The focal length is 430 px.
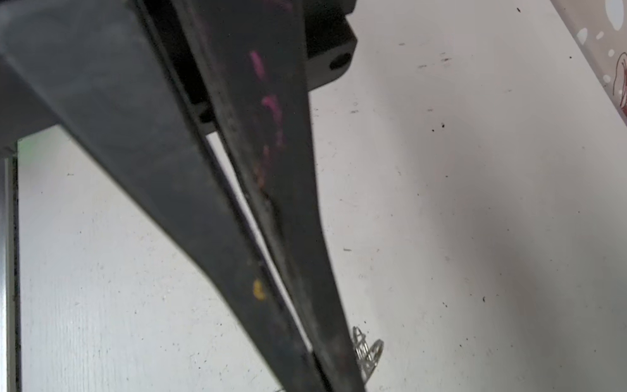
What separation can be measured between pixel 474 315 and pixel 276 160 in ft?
1.316

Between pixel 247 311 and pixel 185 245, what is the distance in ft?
0.046

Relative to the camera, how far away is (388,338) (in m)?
0.401

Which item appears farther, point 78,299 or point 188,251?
point 78,299

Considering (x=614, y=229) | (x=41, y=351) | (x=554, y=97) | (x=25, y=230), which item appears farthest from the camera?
(x=554, y=97)

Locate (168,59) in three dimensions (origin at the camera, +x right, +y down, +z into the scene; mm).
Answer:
(-22, -20, 67)

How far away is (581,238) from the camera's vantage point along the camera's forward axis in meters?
0.461

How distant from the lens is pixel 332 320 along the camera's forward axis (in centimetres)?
7.6

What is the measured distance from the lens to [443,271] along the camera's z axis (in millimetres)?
431

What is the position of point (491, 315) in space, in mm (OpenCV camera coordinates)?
(181, 112, 418)

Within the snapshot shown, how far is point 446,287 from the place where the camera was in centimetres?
42.4

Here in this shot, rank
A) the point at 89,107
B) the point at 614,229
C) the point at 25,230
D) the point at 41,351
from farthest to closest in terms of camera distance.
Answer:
the point at 614,229, the point at 25,230, the point at 41,351, the point at 89,107

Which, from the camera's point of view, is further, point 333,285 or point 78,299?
point 78,299

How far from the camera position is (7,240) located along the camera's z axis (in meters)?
0.405

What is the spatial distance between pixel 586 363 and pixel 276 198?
1.521ft

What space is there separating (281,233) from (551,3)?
70.6 centimetres

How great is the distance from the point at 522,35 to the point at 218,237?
0.635 meters

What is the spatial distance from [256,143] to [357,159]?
40.7 centimetres

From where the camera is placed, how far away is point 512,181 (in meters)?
0.481

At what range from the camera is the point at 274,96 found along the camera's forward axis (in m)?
0.071

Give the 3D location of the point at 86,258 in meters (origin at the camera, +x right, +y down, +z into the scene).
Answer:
(-0.201, 0.052, 0.407)

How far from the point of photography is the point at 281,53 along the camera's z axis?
70mm

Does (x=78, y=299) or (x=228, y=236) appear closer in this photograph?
(x=228, y=236)
